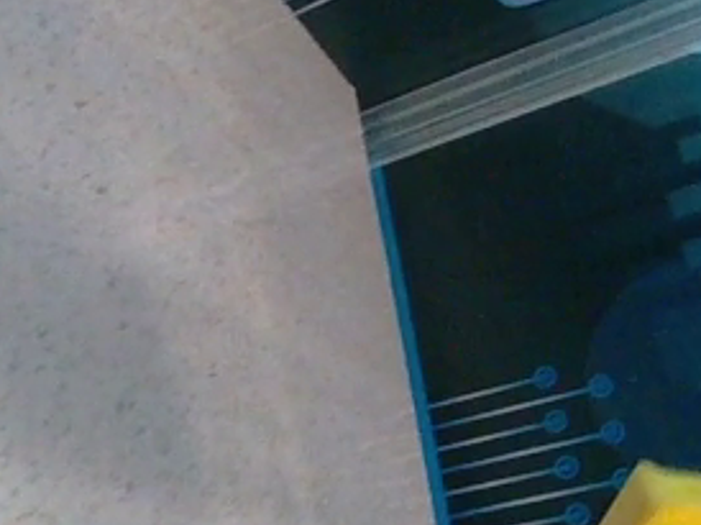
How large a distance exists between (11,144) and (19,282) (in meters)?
0.057

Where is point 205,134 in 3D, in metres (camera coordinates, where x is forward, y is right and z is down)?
(0.546, -0.080, -0.069)

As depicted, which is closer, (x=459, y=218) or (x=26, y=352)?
(x=26, y=352)

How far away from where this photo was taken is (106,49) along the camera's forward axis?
1.530 feet

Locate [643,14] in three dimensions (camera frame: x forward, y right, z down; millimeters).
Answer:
(839, 232, -197)

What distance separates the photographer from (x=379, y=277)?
0.781m

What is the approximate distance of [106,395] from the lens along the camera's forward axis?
375 millimetres

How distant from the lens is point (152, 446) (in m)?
0.395

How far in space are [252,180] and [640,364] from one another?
35.5 centimetres

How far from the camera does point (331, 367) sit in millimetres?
616

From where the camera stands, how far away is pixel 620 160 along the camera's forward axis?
83.4 cm

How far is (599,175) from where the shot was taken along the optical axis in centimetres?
83.7

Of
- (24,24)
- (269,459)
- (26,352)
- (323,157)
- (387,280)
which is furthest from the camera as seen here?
(387,280)

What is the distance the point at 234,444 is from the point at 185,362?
0.159ft

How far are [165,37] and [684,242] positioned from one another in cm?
44.9

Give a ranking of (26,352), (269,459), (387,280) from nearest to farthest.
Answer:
(26,352) < (269,459) < (387,280)

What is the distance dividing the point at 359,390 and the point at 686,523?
473mm

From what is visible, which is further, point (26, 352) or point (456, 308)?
point (456, 308)

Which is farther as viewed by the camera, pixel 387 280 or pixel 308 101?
pixel 387 280

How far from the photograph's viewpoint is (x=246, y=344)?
1.681ft

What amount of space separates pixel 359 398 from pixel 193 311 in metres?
0.209

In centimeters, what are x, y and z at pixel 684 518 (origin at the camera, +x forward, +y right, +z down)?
(18.5, 6.1, 4.7)

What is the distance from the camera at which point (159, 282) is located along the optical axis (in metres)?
0.443
